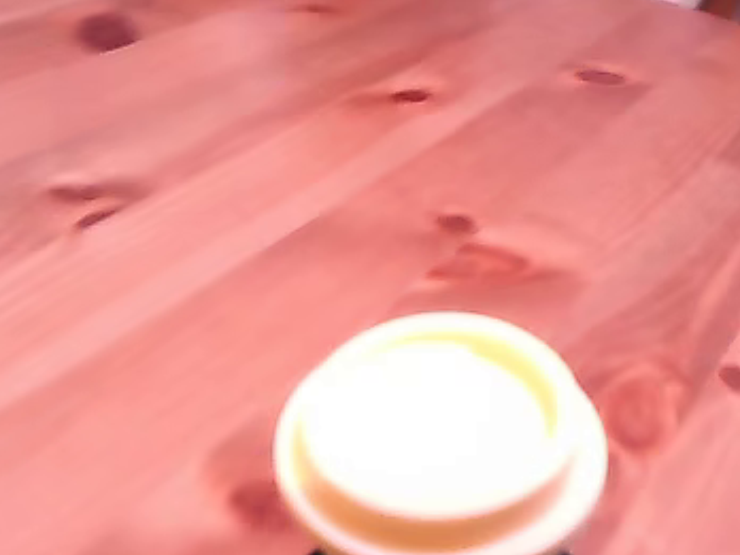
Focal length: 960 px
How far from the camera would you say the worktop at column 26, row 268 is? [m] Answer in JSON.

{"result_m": 0.280}

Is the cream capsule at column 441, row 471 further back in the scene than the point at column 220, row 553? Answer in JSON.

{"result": false}

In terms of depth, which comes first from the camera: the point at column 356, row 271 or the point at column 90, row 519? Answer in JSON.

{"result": "point at column 90, row 519"}

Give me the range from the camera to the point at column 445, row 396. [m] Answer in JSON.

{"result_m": 0.104}

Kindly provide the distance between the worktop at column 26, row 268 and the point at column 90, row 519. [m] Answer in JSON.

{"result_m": 0.097}

